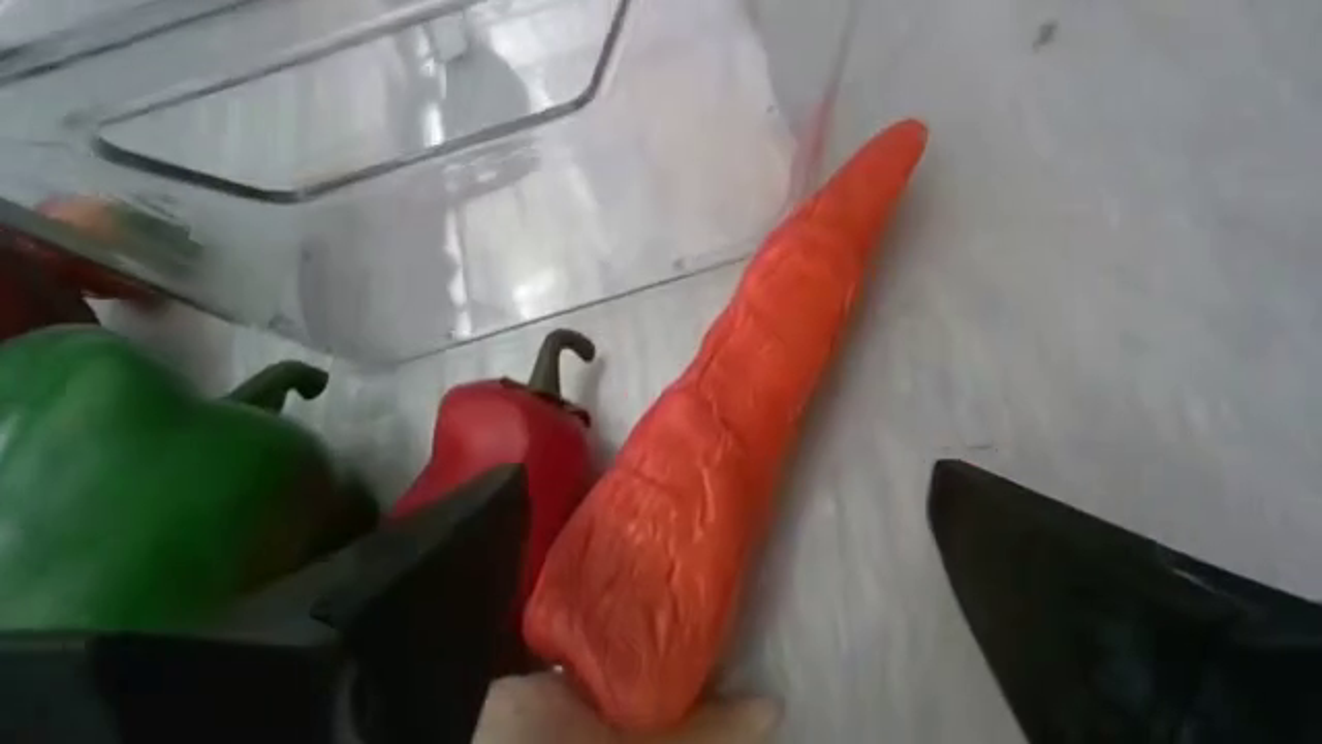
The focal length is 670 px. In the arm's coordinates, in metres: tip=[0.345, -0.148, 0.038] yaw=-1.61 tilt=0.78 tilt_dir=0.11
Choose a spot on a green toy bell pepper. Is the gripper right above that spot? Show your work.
Green toy bell pepper: at (124, 486)
Going straight down, the gripper lands at: (734, 512)
Offset right in the image ≈ -0.093 m
Offset up in the image ≈ -0.001 m
Image right, in the arm's axes = (cos(yaw), sin(yaw)) = (cos(-1.61), sin(-1.61)) = (-0.039, -0.999)
Image up, in the arm's axes = (-sin(yaw), cos(yaw)) = (0.999, -0.039)
Move = offset right × image right + offset up × image up = -0.093 × (-0.039, -0.999) + (-0.001) × (0.999, -0.039) = (0.003, 0.093) m
New position = tip + move = (0.345, -0.148) + (0.003, 0.093) = (0.348, -0.055) m
Distance to move = √(0.003² + 0.093²) = 0.093 m
Lined up (within 0.02 m)? 0.093 ≥ 0.02, so no
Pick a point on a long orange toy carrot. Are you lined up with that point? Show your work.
Long orange toy carrot: at (724, 466)
Going straight down, the gripper lands at: (734, 512)
Offset right in the image ≈ -0.002 m
Offset up in the image ≈ 0.009 m
Image right, in the arm's axes = (cos(yaw), sin(yaw)) = (cos(-1.61), sin(-1.61)) = (-0.039, -0.999)
Image up, in the arm's axes = (-sin(yaw), cos(yaw)) = (0.999, -0.039)
Move = offset right × image right + offset up × image up = -0.002 × (-0.039, -0.999) + 0.009 × (0.999, -0.039) = (0.009, 0.002) m
New position = tip + move = (0.345, -0.148) + (0.009, 0.002) = (0.354, -0.146) m
Distance to move = √(0.009² + 0.002²) = 0.009 m
Lined up (within 0.02 m)? 0.009 < 0.02, so yes
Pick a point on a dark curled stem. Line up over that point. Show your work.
Dark curled stem: at (548, 368)
Going straight down, the gripper lands at: (734, 512)
Offset right in the image ≈ -0.044 m
Offset up in the image ≈ 0.038 m
Image right, in the arm's axes = (cos(yaw), sin(yaw)) = (cos(-1.61), sin(-1.61)) = (-0.039, -0.999)
Image up, in the arm's axes = (-sin(yaw), cos(yaw)) = (0.999, -0.039)
Move = offset right × image right + offset up × image up = -0.044 × (-0.039, -0.999) + 0.038 × (0.999, -0.039) = (0.040, 0.042) m
New position = tip + move = (0.345, -0.148) + (0.040, 0.042) = (0.385, -0.106) m
Distance to move = √(0.040² + 0.042²) = 0.058 m
Lined up before moving (within 0.02 m)? 0.058 ≥ 0.02, so no
